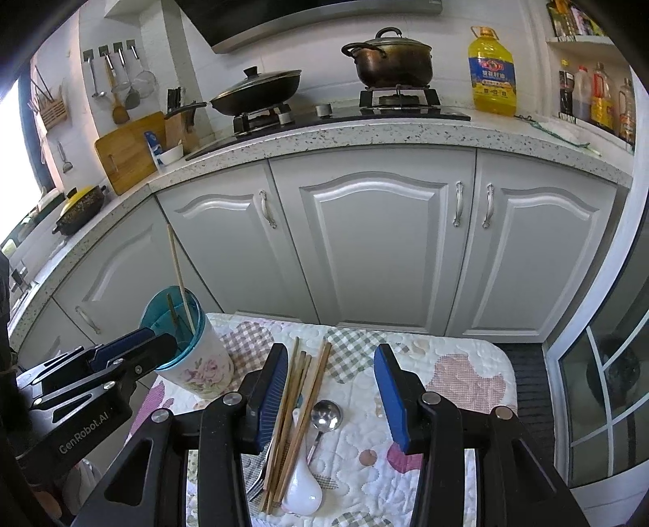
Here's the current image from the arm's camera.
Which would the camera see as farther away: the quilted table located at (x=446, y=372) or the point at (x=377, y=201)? The point at (x=377, y=201).
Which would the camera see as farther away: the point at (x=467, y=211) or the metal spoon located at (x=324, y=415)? The point at (x=467, y=211).
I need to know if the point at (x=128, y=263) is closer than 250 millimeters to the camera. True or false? False.
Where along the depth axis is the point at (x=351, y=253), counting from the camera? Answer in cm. About 64.6 centimeters.
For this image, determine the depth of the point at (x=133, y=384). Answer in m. About 0.102 meters.
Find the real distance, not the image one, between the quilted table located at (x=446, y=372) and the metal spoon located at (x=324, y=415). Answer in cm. About 17.3 centimeters.
